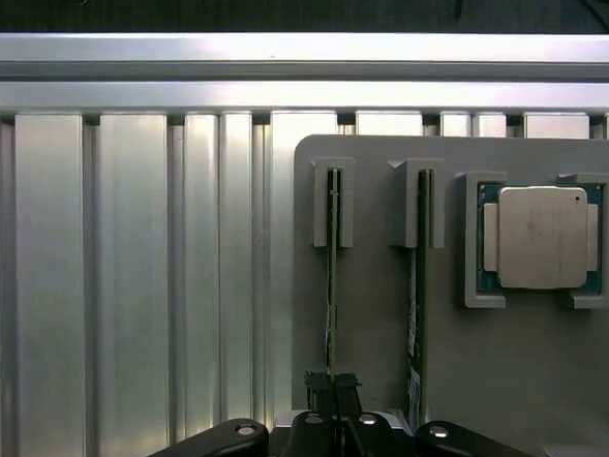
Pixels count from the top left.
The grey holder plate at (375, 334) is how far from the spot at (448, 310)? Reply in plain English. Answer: About 3.4 centimeters, straight-line.
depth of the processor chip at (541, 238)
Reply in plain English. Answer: About 16.8 centimeters from the camera.
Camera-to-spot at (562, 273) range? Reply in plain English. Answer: About 16.8 centimeters.
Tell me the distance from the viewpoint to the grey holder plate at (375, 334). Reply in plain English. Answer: 18.0 centimeters, roughly.
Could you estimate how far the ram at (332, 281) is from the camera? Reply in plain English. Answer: I'd estimate 16.1 centimeters.
